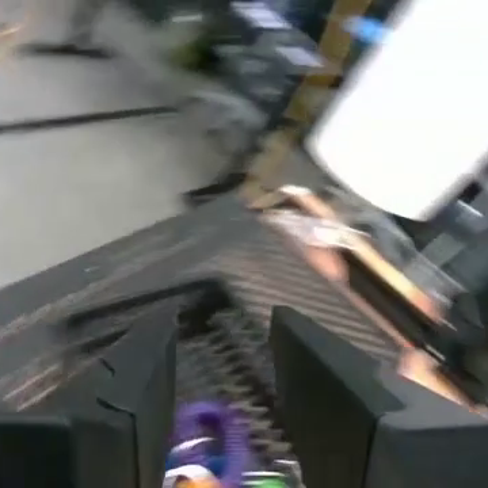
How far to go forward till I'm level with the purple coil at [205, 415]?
12.2 centimetres
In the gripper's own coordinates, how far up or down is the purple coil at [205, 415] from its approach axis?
13.3 centimetres down
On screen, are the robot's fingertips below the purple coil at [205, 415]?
no
